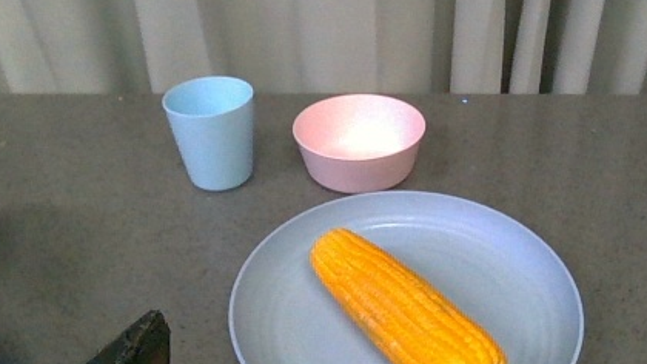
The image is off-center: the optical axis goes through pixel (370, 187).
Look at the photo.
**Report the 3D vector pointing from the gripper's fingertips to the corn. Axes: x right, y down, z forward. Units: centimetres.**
(2.9, 6.4, 23.6)

